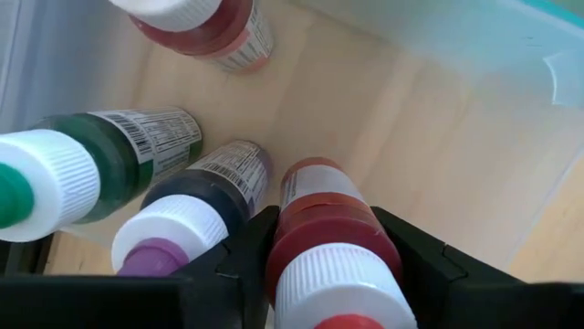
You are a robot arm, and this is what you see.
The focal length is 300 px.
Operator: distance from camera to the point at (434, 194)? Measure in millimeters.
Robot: 169
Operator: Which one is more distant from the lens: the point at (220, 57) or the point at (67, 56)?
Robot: point at (67, 56)
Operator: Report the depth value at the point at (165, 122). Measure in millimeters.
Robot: 128
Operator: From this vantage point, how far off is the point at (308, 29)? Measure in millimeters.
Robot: 150
